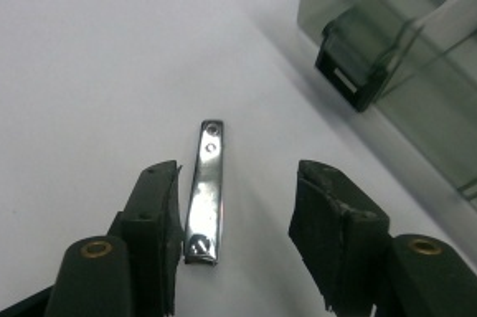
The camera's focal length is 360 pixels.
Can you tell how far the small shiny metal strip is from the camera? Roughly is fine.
13 cm.
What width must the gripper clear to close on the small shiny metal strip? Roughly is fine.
1 cm.
